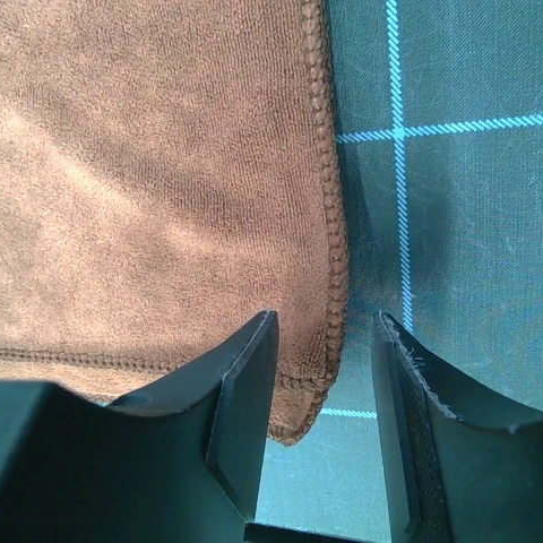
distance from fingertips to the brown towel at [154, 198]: 0.080 m.
